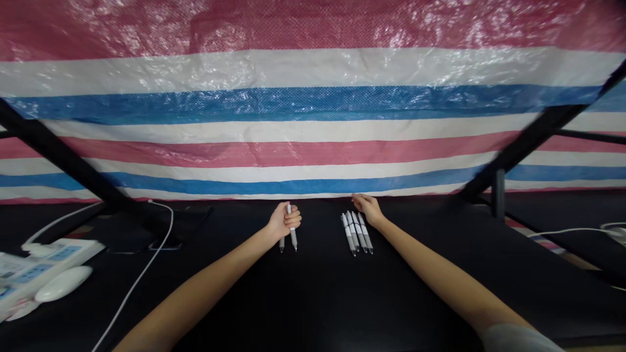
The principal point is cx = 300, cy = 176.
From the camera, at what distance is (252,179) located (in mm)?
384

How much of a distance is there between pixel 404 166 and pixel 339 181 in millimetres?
170

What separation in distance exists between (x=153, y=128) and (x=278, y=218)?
37.3 cm

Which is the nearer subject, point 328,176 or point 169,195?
point 328,176

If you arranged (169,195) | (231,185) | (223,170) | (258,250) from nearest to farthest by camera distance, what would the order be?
(258,250) → (223,170) → (231,185) → (169,195)

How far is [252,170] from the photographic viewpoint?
0.368 m

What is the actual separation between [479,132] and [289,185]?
471 millimetres

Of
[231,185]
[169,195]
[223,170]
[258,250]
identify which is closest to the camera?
[258,250]

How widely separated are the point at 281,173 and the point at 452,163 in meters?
0.464

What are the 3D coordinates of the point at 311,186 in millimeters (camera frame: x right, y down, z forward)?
(30, 36, 425)

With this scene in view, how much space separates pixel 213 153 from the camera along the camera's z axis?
1.124 ft

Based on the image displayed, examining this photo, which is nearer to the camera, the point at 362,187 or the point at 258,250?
the point at 258,250

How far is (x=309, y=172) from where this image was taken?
1.260ft

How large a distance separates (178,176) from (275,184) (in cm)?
25.0

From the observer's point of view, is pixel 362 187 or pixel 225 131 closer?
pixel 225 131

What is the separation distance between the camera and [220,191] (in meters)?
0.434

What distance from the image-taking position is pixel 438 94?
0.263 m

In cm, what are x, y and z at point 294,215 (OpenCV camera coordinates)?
(-1.6, 12.7, 38.0)

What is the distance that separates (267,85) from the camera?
245 millimetres

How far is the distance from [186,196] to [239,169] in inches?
9.75

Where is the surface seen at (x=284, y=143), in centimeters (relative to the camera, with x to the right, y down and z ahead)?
(-3.5, -9.4, 33.7)

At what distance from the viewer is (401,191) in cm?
47.8

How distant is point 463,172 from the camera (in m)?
0.467
